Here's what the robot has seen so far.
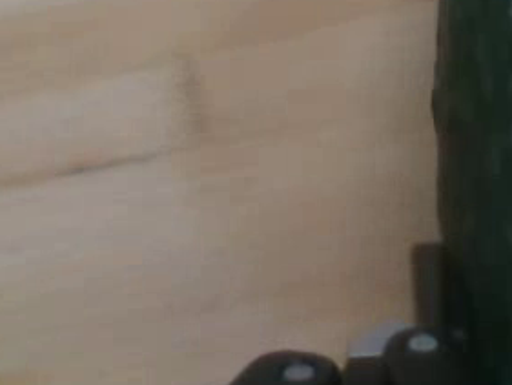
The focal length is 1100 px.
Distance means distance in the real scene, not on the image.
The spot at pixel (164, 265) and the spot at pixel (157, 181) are 0.021 m apart.
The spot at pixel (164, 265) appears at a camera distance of 0.277 m.
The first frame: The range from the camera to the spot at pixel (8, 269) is 0.288 m.
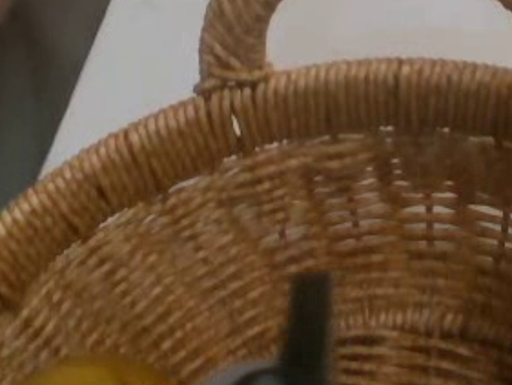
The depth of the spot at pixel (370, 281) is 0.323 m.
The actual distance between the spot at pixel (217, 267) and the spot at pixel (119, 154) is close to 0.044 m.
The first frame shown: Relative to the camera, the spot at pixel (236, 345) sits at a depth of 0.268 m.
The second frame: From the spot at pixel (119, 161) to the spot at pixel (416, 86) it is 0.087 m.
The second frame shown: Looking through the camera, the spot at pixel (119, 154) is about 0.316 m away.
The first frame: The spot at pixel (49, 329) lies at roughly 0.282 m from the camera.
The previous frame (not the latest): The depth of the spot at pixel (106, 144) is 0.288 m.
